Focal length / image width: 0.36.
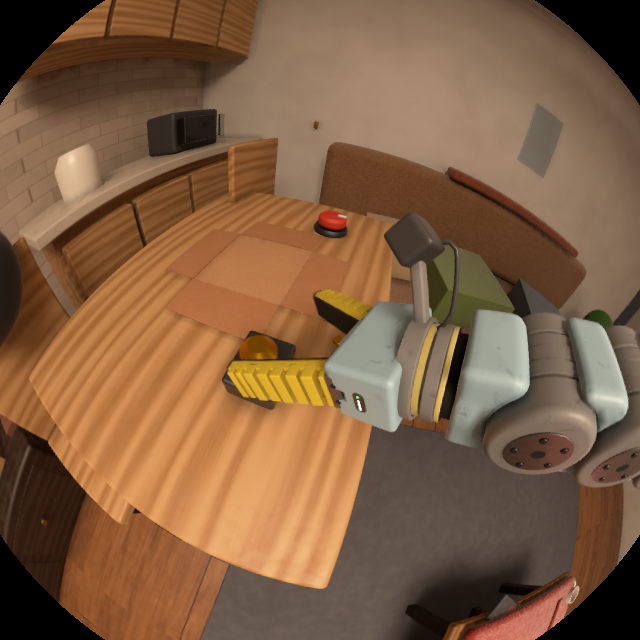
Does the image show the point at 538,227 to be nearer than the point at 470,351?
No

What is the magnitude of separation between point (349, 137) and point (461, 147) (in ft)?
2.391

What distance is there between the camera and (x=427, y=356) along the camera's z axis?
0.380 feet

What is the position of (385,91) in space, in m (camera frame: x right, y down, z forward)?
(0.394, -1.376, 0.874)

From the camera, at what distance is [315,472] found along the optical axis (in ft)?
0.879

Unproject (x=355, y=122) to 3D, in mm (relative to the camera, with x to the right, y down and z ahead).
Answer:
(224, -1246, 1082)

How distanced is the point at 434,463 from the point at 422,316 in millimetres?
1145

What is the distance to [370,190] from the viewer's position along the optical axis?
1.234 m

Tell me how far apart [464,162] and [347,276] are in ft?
4.392

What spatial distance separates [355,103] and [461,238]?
1103 mm

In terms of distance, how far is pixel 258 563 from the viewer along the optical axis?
0.551 feet

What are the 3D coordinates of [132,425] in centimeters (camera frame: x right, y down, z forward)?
(-29.0, 16.3, 25.0)

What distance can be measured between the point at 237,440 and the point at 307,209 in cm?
77.9

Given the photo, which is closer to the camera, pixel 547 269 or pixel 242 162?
pixel 242 162

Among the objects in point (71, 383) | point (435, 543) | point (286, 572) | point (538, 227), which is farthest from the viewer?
point (538, 227)

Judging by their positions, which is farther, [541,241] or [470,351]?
[541,241]

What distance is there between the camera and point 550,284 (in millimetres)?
1155

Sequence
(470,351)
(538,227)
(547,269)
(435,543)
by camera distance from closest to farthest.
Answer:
(470,351) → (435,543) → (538,227) → (547,269)

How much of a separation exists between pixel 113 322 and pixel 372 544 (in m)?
1.160

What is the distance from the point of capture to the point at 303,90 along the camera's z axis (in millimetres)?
973

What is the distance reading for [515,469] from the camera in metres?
0.080

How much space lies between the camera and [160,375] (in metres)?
0.317

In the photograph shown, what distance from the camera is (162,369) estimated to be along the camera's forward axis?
0.324 meters
